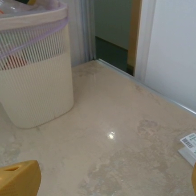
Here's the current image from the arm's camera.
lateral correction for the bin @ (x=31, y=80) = left
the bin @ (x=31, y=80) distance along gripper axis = 33.4 centimeters
